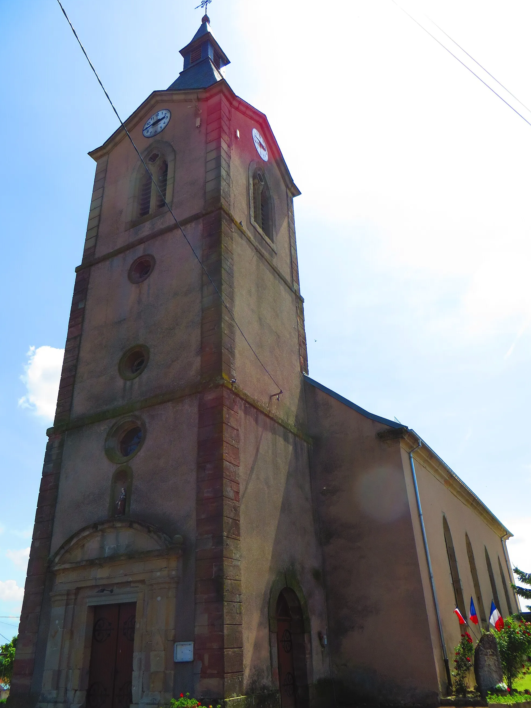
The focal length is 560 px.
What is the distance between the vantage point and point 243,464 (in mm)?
11010

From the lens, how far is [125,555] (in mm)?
10316

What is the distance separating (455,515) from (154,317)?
11.9 metres

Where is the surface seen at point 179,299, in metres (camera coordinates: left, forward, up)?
(1.98, 12.76, 1.25)

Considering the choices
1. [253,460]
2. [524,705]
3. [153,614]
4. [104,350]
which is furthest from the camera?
[104,350]

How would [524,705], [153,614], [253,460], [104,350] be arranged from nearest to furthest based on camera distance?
[524,705]
[153,614]
[253,460]
[104,350]

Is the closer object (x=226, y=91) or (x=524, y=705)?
(x=524, y=705)

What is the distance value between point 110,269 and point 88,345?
2.25 metres

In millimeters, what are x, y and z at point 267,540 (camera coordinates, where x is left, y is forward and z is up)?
(-45, 11134, -3723)

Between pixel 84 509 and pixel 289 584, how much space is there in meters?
4.54

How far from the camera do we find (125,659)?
32.6 feet

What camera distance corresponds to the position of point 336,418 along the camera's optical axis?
1452cm

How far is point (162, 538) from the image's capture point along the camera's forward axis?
9.95 meters

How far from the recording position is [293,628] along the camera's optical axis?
11.6 m

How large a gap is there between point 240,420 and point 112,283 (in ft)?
19.0

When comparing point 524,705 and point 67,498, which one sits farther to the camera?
point 67,498

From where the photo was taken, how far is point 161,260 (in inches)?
541

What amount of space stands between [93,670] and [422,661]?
21.2 feet

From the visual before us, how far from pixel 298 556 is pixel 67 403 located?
6486 millimetres

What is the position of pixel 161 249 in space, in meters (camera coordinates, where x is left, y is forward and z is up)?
(2.61, 13.93, 2.62)

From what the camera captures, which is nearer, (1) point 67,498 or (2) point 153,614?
(2) point 153,614

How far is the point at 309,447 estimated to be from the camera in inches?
568

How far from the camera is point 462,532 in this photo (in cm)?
1875
